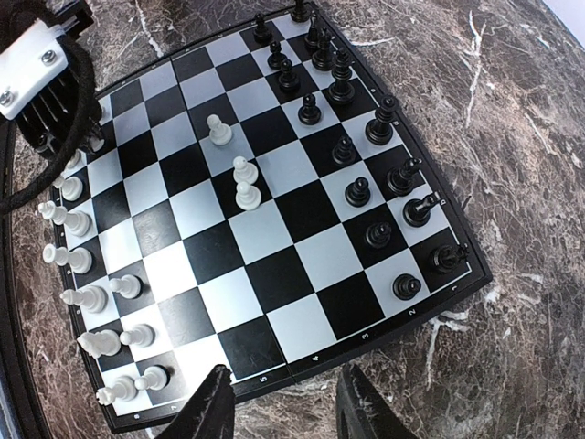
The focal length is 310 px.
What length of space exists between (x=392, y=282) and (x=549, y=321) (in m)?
0.144

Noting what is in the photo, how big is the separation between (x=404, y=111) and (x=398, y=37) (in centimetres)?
8.7

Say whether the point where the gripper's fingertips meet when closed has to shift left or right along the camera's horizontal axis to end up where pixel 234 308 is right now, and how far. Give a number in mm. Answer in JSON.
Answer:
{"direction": "left", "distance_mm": 30}

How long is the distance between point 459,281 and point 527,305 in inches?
2.93

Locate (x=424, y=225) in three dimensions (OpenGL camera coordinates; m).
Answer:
(0.088, -0.003, -0.184)

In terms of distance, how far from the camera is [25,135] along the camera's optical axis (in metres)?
0.093

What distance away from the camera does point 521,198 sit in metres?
0.197

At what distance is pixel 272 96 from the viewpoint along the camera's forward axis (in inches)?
8.53

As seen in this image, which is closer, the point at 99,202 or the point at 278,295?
the point at 278,295

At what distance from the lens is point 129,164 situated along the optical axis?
0.703 feet

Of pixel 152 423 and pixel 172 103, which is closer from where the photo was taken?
pixel 152 423

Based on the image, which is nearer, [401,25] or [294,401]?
[294,401]

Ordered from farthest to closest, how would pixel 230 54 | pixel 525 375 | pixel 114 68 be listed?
pixel 114 68
pixel 230 54
pixel 525 375

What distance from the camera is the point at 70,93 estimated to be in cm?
9.8

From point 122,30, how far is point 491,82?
0.394 meters

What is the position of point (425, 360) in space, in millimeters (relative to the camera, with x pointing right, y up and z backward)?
(93, -92, -177)

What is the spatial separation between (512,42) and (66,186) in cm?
44.7

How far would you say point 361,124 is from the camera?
0.671 ft

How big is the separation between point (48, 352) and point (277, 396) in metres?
0.197

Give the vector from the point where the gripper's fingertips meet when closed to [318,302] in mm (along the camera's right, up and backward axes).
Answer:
(20, 4, -85)

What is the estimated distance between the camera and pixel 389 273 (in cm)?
17.9

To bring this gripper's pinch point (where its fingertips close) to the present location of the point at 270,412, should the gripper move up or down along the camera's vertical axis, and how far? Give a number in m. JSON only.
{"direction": "down", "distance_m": 0.073}

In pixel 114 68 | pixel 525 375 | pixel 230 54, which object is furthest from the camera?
pixel 114 68

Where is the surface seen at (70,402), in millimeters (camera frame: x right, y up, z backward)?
(-176, -150, -186)

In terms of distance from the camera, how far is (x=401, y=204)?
188 mm

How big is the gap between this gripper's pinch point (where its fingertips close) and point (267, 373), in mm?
86

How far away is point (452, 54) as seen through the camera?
0.775ft
